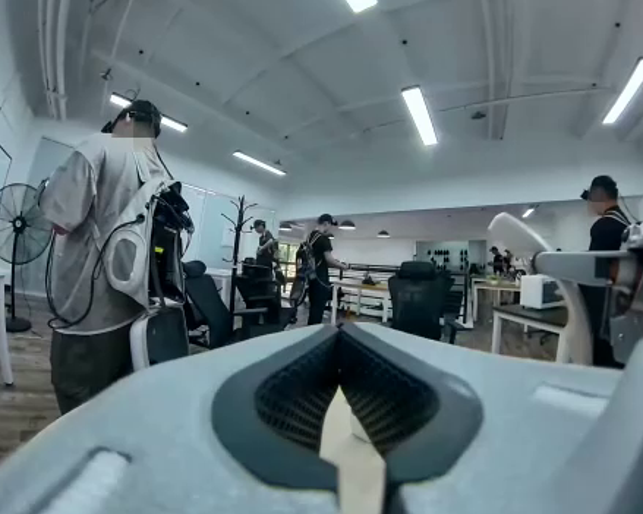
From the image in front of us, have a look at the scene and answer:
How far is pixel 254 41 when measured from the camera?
1959 millimetres

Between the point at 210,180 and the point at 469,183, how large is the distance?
17.050 ft

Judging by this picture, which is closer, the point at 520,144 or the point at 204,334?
the point at 204,334

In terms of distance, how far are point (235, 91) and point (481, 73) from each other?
3773 millimetres

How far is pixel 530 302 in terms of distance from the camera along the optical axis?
4.538 ft

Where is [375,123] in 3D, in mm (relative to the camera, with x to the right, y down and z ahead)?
(1005, -2495, 3593)

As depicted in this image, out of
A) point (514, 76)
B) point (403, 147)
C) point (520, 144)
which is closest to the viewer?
point (514, 76)

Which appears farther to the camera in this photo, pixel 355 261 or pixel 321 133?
pixel 355 261

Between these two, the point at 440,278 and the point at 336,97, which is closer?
the point at 440,278

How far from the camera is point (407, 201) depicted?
399.7 cm

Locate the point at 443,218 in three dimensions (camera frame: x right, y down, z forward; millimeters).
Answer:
(2949, -862, 4846)

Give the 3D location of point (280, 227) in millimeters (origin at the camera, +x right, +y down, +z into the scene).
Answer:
(-1138, -794, 6040)

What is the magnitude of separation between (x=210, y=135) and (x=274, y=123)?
4.875 ft

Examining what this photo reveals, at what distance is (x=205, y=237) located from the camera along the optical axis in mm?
4458

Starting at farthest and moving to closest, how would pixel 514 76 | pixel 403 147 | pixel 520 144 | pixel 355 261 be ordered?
pixel 355 261 > pixel 403 147 > pixel 520 144 > pixel 514 76

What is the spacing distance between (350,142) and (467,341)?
4.366 metres

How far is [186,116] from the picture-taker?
333.2cm

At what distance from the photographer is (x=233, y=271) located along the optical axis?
2.266 meters

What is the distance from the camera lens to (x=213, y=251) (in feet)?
15.177

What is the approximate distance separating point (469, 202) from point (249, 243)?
187.13 inches

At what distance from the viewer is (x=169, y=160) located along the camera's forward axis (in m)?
3.601

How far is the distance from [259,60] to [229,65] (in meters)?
0.494

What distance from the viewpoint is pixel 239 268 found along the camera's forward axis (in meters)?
2.375
